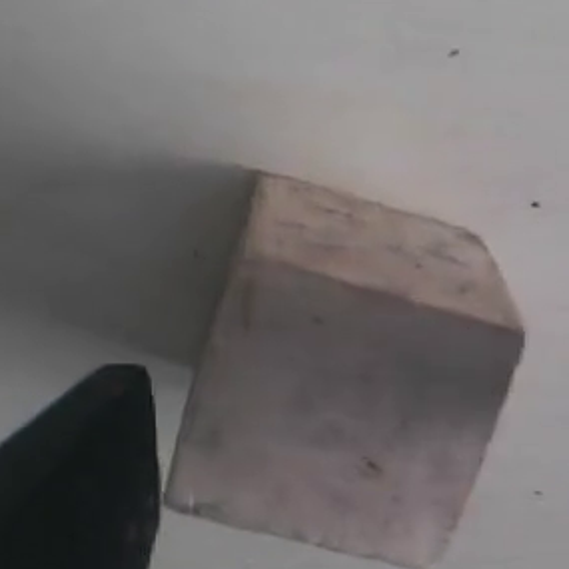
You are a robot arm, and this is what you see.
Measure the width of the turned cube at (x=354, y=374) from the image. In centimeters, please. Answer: About 4 cm
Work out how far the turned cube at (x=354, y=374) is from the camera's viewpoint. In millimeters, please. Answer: About 124 mm
